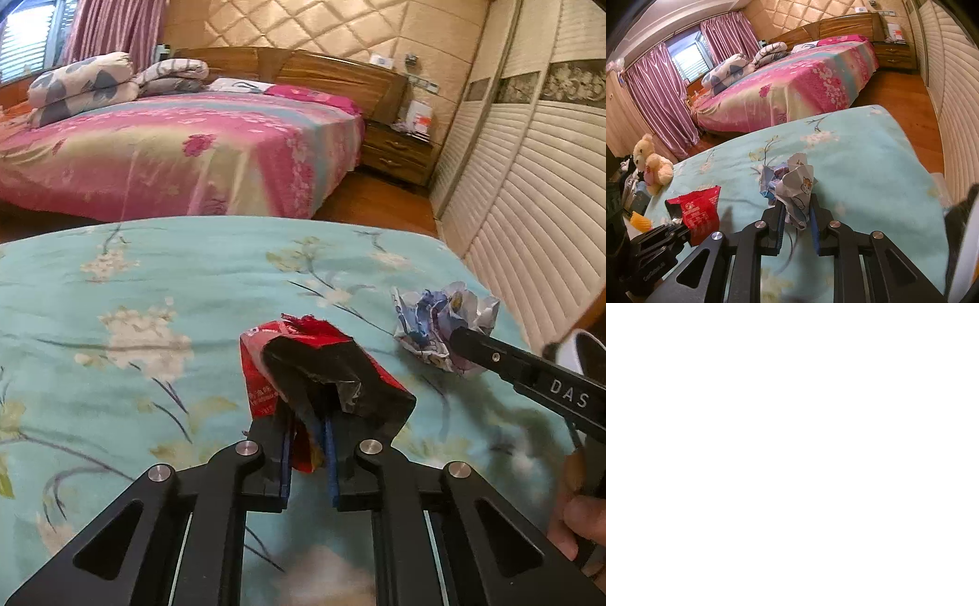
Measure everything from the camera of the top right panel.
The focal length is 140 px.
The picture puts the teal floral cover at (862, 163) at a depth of 14.8 centimeters.
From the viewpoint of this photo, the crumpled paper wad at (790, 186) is 10.5 centimeters away.
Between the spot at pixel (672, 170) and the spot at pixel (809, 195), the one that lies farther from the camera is the spot at pixel (672, 170).
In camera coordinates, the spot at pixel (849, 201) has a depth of 12.7 centimeters.
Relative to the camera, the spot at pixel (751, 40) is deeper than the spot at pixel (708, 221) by 199.2 centimeters.
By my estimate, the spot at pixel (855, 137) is 17.7 centimeters from the camera.
